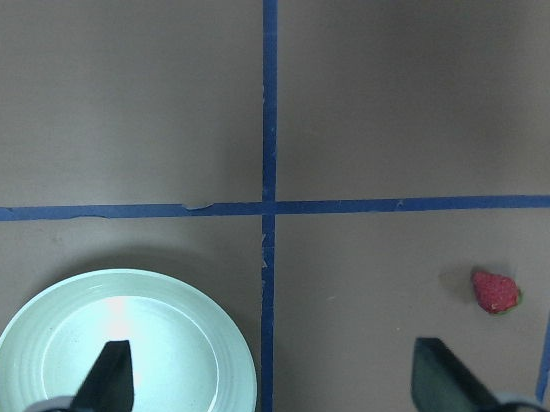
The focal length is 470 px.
To center the gripper on the strawberry at (497, 294), go left or right?
=> right
To center the gripper on the plate at (193, 365), go left or right?
=> left
How far ahead along the tool axis is the strawberry at (497, 294) from the TCP? I need it in inches. Number only.
=> 7.5
